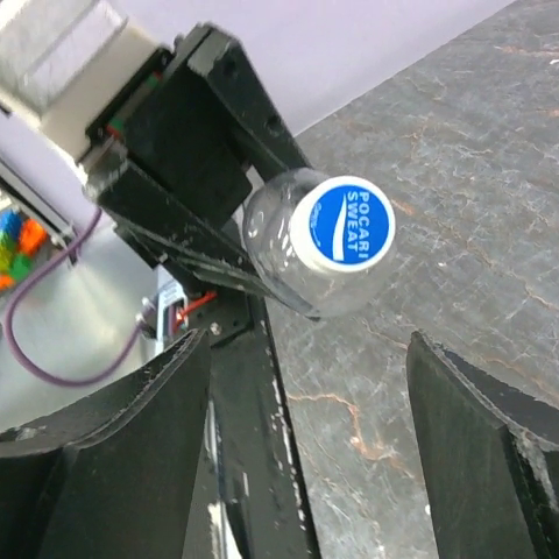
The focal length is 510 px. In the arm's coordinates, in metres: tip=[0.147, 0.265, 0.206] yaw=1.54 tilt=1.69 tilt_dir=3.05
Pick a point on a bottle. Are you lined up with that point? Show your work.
Bottle: pixel (318, 226)
Where the gripper would land if it went straight down: (476, 548)
Gap right in the image ≈ 0.014 m, ignoring height (the point only appears left of the landing spot because of the viewpoint)
Gap up in the image ≈ 0.022 m
Image right, in the arm's axes = (cos(yaw), sin(yaw)) = (cos(1.54), sin(1.54)) = (0.031, 1.000)
Image up, in the arm's axes = (-sin(yaw), cos(yaw)) = (-1.000, 0.031)
Move = gap right · image right + gap up · image up = 0.014 · (0.031, 1.000) + 0.022 · (-1.000, 0.031) = (-0.022, 0.015) m
Goal = tip + move = (0.147, 0.265) + (-0.022, 0.015) = (0.125, 0.280) m
Distance to move = √((-0.022)² + 0.015²) = 0.027 m
Lined up (within 0.02 m)? 0.027 ≥ 0.02, so no
